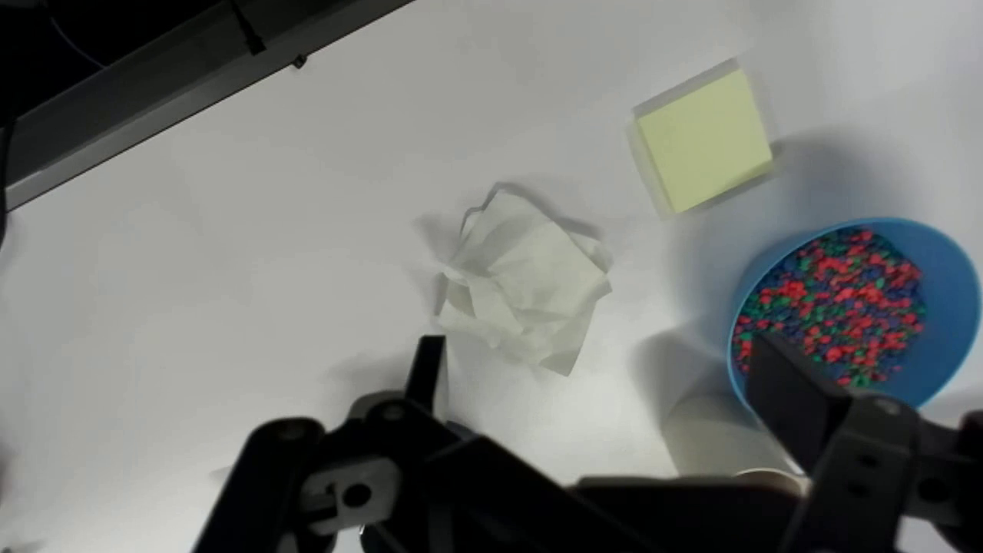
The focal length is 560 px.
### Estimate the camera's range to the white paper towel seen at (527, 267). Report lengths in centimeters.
45 cm

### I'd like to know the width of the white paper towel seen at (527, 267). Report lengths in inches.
5 in

